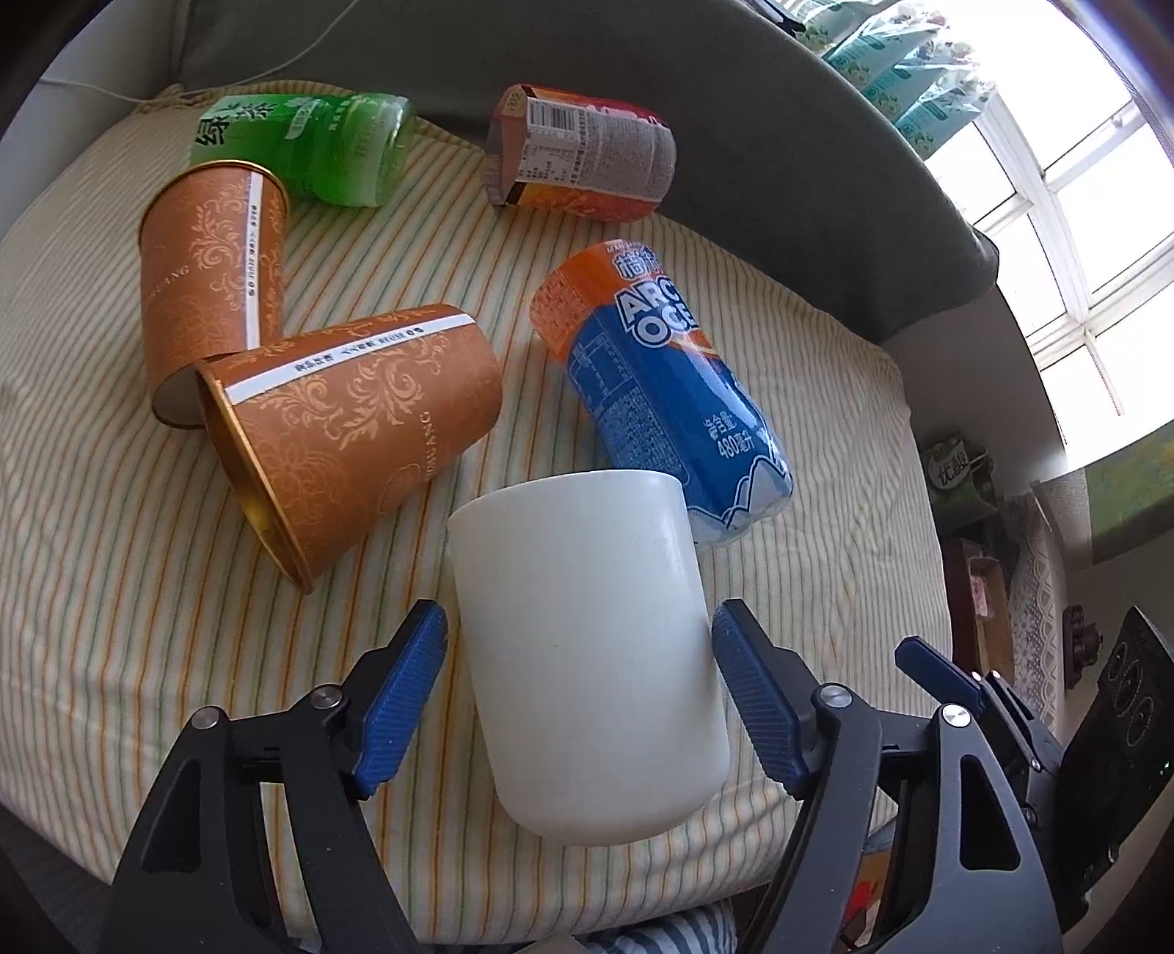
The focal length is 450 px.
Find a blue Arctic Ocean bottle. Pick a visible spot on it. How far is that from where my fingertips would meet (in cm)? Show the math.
Where the fingertips would meet: at (578, 605), depth ≈ 13.1 cm
Blue Arctic Ocean bottle: at (660, 388), depth ≈ 15.1 cm
Ahead = object depth - fingertip depth = 15.1 - 13.1 = 2.0 cm
Right of the fingertips ≈ 2.8 cm
Down from the fingertips ≈ -6.9 cm
Total distance = sqrt(ahead^2 + right^2 + down^2) = sqrt(2.0^2 + 2.8^2 + (-6.9)^2) = 7.7 cm
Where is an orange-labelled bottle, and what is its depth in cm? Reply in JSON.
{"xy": [587, 153], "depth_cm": 19.1}
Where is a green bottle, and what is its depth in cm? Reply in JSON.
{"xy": [316, 144], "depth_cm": 13.7}
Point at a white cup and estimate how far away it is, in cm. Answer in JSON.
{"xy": [587, 646], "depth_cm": 9.7}
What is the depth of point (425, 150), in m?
0.225
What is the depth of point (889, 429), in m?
0.348
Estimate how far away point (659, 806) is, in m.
0.087
